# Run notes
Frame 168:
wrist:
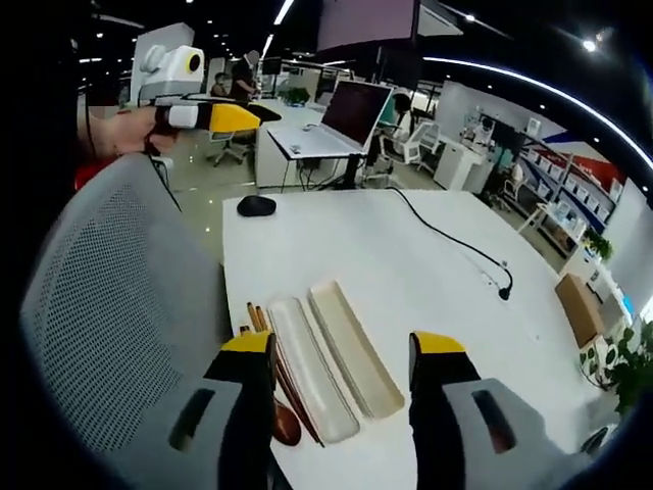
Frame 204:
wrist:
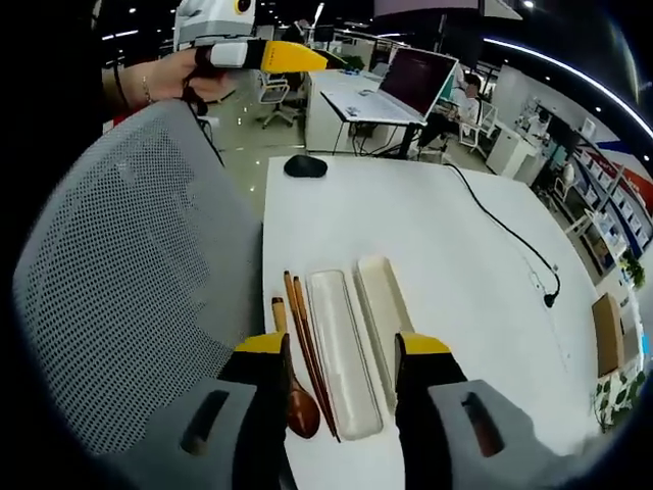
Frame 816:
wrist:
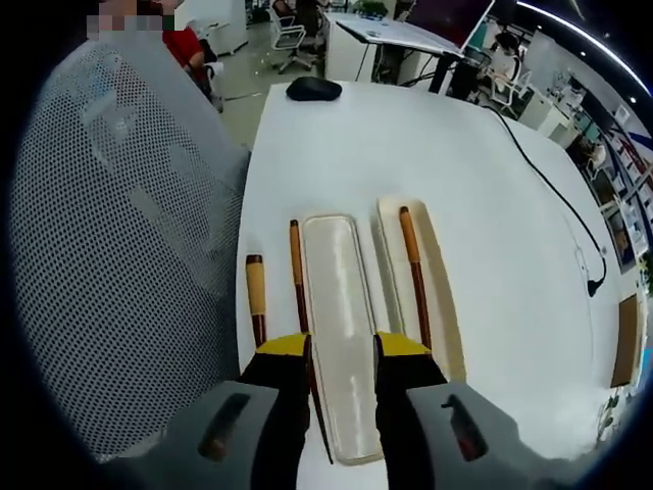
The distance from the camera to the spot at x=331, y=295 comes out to 18.2 centimetres.
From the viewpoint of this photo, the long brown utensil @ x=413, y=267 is 19.3 centimetres away.
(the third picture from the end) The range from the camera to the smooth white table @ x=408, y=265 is 47.3 centimetres.
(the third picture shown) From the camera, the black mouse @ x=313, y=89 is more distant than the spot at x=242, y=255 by 11.7 centimetres.
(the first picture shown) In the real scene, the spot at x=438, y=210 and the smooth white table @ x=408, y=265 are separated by 39.2 centimetres, point to point.
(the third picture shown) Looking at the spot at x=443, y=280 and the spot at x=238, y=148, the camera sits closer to the spot at x=443, y=280.
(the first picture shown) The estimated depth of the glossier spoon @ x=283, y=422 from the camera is 19.3 centimetres.
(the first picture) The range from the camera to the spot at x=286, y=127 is 81.5 centimetres.
